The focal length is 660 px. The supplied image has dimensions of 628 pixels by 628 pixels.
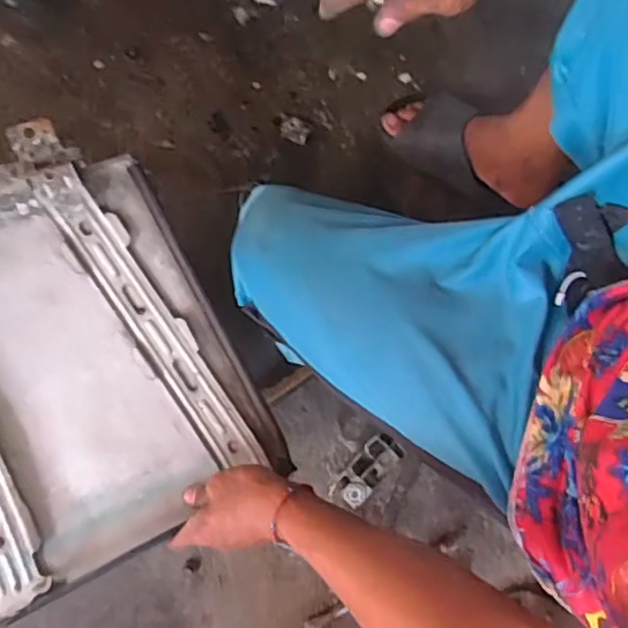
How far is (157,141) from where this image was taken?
0.890 meters

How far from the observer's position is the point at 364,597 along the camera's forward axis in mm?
455

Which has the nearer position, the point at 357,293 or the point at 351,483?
the point at 357,293

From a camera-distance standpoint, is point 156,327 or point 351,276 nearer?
point 351,276

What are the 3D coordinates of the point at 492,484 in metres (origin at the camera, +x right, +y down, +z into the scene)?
(0.144, 0.138, 0.533)

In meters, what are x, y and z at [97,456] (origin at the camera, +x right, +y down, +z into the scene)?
(-0.215, 0.142, 0.655)

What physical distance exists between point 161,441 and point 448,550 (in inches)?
14.66

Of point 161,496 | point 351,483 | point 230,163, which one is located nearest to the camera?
point 161,496

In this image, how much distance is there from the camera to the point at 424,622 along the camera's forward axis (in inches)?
16.34

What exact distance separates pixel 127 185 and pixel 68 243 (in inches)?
3.34

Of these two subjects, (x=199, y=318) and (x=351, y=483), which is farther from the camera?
(x=351, y=483)

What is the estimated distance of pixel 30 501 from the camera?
0.636 metres

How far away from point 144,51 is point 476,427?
2.327 ft

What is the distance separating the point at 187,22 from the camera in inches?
36.77

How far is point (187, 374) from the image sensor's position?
67.7cm

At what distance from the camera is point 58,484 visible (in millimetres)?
642

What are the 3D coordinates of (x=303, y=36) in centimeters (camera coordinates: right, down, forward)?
(-1.6, -39.9, 94.7)

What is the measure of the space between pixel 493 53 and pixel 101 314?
0.663 metres

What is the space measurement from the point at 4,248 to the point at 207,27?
45.7cm

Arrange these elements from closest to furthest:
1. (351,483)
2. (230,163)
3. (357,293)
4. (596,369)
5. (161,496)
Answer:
(596,369)
(357,293)
(161,496)
(351,483)
(230,163)

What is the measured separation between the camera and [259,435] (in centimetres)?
67.2

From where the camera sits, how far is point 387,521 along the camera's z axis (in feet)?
2.600

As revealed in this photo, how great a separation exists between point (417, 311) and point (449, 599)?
23.2 cm
